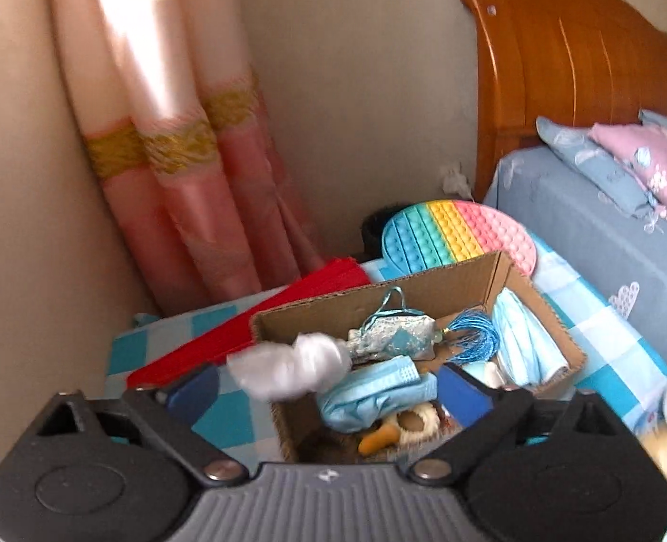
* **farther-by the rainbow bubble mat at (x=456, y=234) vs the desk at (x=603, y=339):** 14.6 centimetres.
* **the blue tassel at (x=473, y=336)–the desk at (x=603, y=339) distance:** 16.3 centimetres.
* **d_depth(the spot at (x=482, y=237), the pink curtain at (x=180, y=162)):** 8.1 centimetres.
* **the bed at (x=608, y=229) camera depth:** 61.5 centimetres.
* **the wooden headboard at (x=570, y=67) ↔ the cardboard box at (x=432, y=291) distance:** 113.2 centimetres.
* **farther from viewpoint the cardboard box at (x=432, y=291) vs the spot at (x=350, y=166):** The spot at (x=350, y=166).
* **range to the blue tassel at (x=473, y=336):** 29.3 centimetres.
